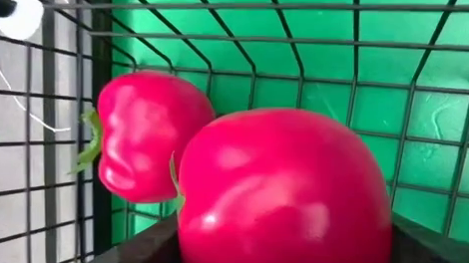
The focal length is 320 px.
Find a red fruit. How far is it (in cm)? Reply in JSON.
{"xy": [286, 227], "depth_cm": 7.3}
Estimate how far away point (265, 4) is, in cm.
11.4
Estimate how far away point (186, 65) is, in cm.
20.2
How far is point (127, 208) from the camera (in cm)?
22.7
